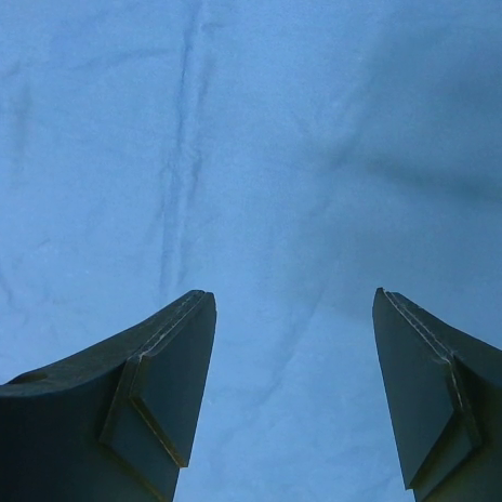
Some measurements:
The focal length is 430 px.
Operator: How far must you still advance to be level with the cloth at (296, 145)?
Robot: 10.5 cm.
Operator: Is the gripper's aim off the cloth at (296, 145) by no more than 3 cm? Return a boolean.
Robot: True
